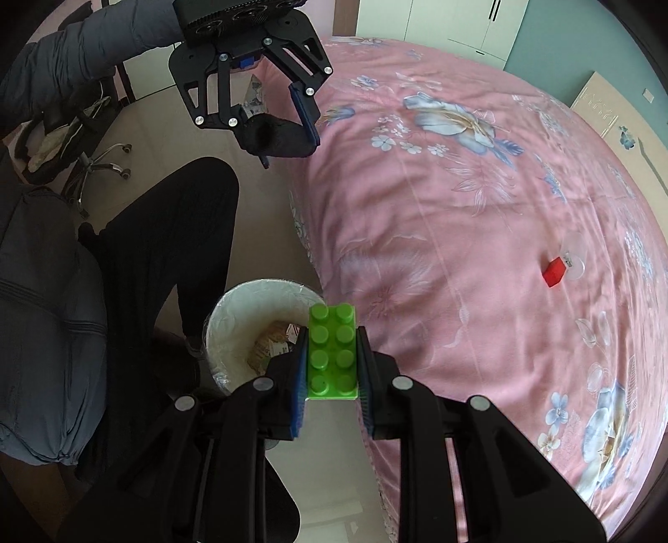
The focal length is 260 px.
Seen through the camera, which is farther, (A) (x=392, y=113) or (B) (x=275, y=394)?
(A) (x=392, y=113)

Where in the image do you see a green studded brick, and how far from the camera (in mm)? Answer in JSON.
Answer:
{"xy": [333, 351], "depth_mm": 99}

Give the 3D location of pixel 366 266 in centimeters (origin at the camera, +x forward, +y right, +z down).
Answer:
(26.5, 3.7, -0.8)

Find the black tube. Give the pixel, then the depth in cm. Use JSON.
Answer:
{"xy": [272, 138], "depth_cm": 15.8}

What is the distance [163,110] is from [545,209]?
7.121 ft

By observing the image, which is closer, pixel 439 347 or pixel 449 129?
pixel 439 347

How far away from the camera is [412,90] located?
422 mm

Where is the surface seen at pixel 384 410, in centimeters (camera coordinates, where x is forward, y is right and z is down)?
(6.7, 1.6, 4.0)

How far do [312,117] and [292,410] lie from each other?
0.683 ft

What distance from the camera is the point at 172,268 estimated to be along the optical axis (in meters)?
0.406

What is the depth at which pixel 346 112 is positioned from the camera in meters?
0.330

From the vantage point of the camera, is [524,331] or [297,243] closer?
[524,331]

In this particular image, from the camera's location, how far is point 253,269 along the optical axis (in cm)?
84.8

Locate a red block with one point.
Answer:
[554, 272]

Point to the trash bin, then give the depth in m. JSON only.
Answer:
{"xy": [234, 309], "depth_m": 0.510}

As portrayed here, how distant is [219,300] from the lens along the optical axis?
0.458 m

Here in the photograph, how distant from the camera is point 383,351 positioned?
0.242 m

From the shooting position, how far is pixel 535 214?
11.25 inches

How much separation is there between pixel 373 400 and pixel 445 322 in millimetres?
165

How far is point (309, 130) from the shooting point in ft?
0.620
